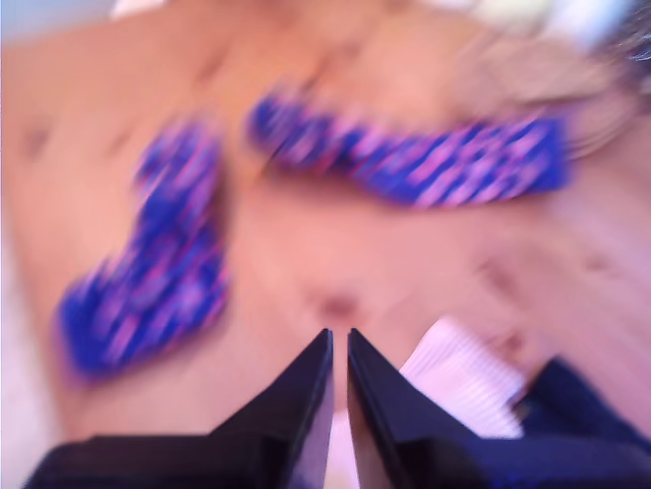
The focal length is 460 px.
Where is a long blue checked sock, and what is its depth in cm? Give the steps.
Position in the image: (478, 163)
Edges: (253, 142), (565, 169)
Size in pixels = sqrt((565 - 253)^2 + (169 - 142)^2) = 313 px
True size ≈ 28.0 cm
Distance from the camera = focal length * true size / size in pixels = 460 * 28.0 / 313 = 41.2 cm
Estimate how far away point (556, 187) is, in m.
0.41
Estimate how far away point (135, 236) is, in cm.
33.8
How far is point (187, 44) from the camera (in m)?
0.57
